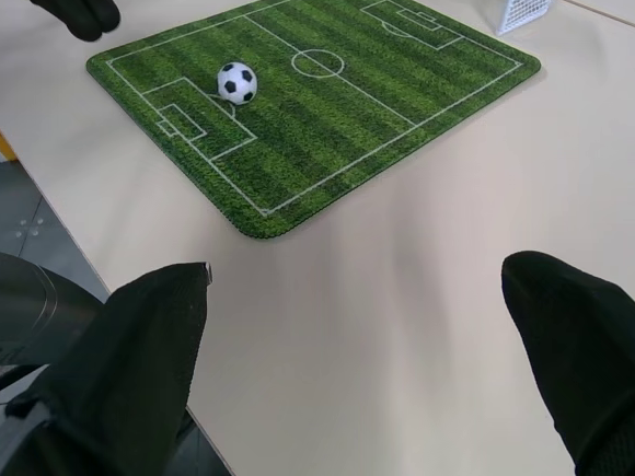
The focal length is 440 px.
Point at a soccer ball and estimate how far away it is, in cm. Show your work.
Location: (235, 83)
Endpoints: (237, 62), (237, 105)
Size in pixels = 105 - 62 = 43 px
True size ≈ 2.4 cm
Distance = focal length · true size / size in pixels = 440 · 2.4 / 43 = 24.6 cm
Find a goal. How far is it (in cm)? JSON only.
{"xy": [522, 6], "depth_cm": 32.7}
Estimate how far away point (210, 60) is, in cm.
29.4
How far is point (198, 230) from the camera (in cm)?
20.4
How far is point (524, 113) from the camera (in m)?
0.265
